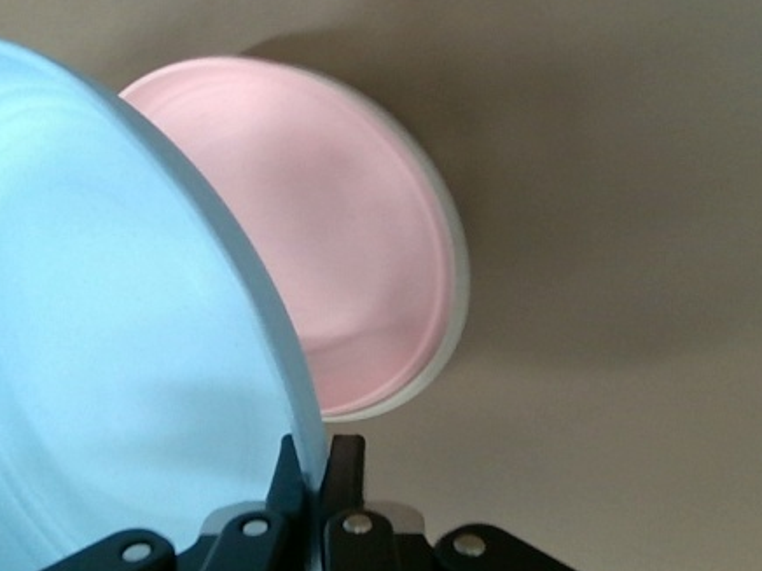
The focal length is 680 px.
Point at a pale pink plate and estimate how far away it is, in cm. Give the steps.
Pixel: (341, 205)
Edge pixels: (231, 58), (433, 377)
Size in the image = √((433 − 231)² + (377 − 58)²) = 378 px
True size ≈ 17.5 cm
Depth = focal length × true size ÷ size in the image = 680 × 17.5 ÷ 378 = 31.5 cm
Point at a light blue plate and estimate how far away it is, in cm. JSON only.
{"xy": [86, 353], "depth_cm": 22.5}
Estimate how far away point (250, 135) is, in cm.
31.4
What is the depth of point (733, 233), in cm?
28.4
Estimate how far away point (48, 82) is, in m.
0.18
